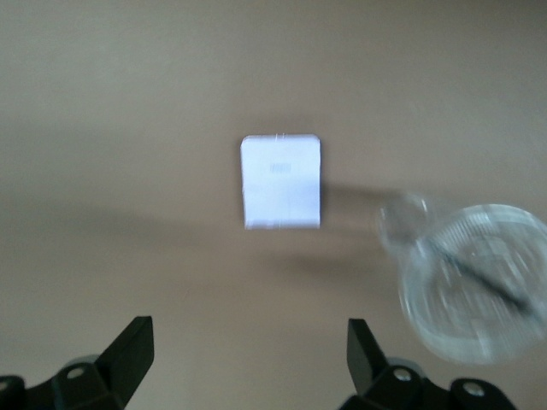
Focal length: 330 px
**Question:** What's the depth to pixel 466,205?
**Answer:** 13 inches

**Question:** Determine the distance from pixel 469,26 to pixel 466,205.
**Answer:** 7 inches

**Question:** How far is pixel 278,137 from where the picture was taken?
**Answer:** 13 inches

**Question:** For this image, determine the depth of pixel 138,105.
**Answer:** 13 inches

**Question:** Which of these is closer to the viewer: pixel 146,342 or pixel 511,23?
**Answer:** Pixel 146,342

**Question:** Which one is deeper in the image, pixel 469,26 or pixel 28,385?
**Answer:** Pixel 28,385

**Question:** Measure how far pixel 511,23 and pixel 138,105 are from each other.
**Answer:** 14 inches

